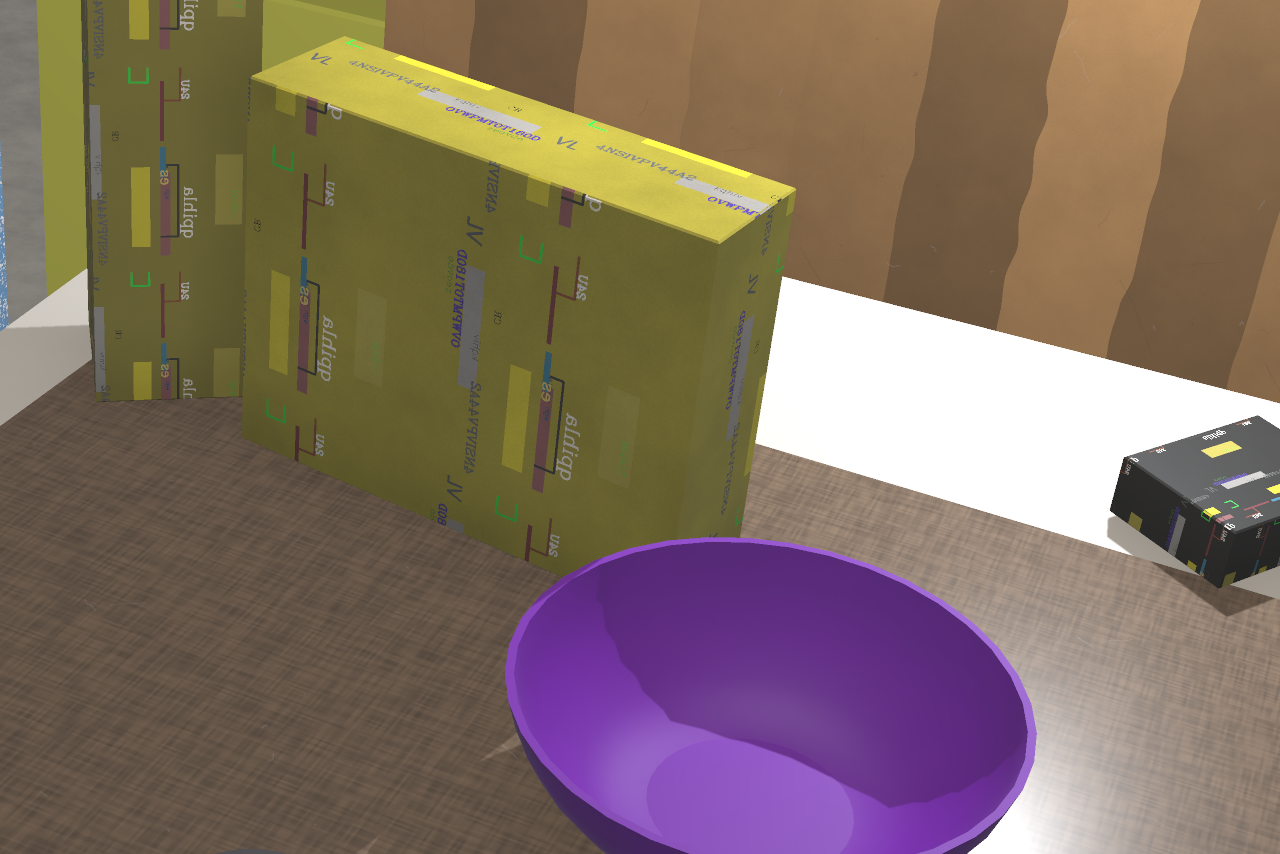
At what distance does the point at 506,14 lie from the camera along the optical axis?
1303 millimetres

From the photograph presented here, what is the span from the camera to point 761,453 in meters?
0.953

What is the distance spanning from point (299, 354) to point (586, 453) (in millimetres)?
137

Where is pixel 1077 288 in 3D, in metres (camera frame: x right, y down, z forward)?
(0.257, -0.081, 1.263)

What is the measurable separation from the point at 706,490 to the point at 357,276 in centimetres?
16.1

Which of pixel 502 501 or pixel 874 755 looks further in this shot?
pixel 502 501

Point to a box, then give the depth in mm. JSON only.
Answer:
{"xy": [503, 307], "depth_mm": 813}

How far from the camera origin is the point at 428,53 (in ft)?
4.374

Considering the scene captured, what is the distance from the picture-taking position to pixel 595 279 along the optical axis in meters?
0.785

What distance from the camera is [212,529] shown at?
856mm

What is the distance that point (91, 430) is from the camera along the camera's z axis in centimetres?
90.8

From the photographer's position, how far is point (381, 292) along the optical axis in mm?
841

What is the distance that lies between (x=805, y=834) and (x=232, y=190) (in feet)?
1.191

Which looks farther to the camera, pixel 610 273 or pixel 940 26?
pixel 940 26

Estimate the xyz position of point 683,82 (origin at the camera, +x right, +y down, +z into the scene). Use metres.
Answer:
(0.026, -0.206, 1.285)

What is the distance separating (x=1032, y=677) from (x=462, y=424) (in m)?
0.243

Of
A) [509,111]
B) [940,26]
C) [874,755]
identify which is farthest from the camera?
[940,26]

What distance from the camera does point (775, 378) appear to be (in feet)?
3.336
